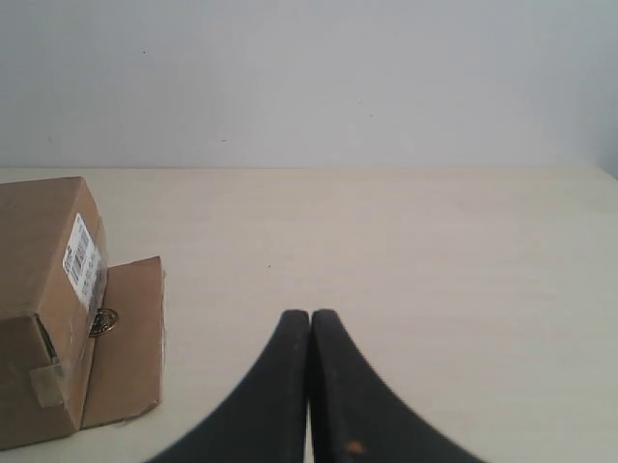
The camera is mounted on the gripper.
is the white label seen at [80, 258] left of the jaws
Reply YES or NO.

YES.

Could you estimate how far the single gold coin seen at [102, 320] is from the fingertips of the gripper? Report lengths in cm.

32.9 centimeters.

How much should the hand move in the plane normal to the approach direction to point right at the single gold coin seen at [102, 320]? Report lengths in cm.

Left: 16.6 centimeters, down: 15.0 centimeters.

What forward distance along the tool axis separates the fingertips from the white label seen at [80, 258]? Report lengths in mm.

221 millimeters.

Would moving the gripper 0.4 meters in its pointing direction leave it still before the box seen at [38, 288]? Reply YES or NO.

NO.

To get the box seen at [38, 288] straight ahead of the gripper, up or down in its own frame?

Down.

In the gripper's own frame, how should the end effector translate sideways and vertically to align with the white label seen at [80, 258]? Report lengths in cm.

Left: 16.5 centimeters, down: 8.4 centimeters.

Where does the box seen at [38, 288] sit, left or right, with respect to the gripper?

Left.

